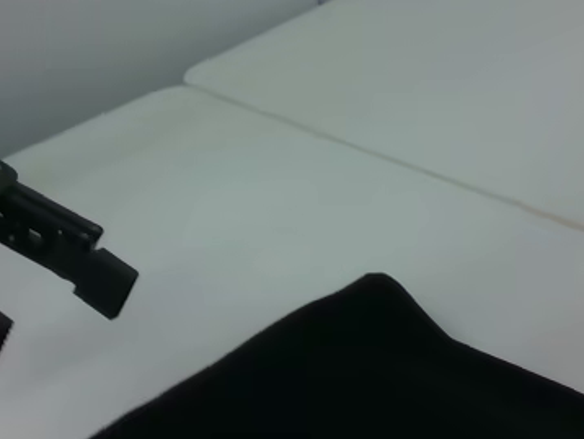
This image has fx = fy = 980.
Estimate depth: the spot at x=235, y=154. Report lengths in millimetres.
673 mm.
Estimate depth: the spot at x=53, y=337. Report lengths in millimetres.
525 mm.
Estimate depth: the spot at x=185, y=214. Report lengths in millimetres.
611 mm.
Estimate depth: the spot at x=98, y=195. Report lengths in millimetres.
664 mm.
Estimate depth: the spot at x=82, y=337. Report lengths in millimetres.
519 mm.
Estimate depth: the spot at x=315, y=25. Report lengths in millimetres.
863 mm.
